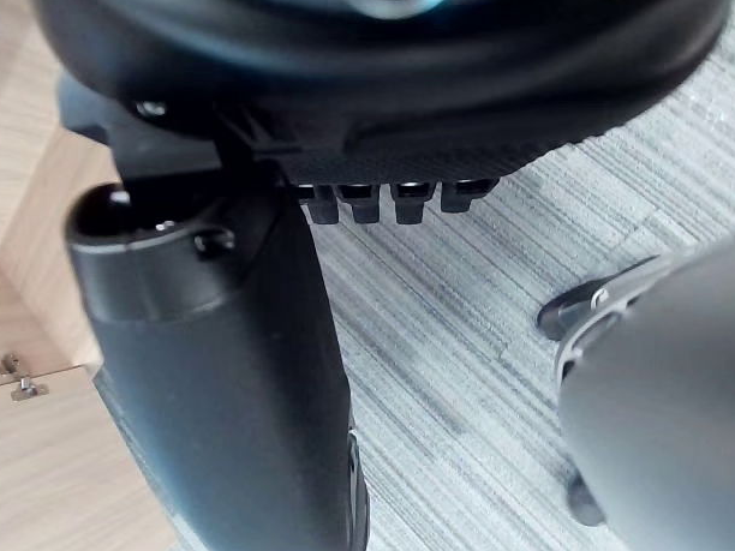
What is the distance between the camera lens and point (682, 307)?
0.431ft

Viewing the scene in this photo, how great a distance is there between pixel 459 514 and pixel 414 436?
14.2cm

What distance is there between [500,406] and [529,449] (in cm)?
7.6

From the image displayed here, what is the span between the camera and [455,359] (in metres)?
0.589

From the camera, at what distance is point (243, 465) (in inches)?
2.11

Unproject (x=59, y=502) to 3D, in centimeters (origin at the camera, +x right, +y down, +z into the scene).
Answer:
(-53.5, 39.4, 62.1)

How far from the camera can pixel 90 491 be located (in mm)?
664

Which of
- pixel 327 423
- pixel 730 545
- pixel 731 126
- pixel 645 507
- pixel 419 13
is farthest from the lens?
pixel 731 126

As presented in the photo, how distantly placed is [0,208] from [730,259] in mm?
1126

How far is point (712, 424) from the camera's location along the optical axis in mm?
116

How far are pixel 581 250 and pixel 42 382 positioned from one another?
996 mm

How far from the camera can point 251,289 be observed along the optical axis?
0.046 meters

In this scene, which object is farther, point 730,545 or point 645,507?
point 645,507

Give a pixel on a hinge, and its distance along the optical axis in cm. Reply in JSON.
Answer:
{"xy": [27, 391], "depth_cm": 68.0}

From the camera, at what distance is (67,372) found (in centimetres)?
75.4

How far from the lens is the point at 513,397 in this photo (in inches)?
22.10

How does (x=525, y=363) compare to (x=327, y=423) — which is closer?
(x=327, y=423)

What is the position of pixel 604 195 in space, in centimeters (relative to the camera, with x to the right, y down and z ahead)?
(33.9, -11.5, 51.3)
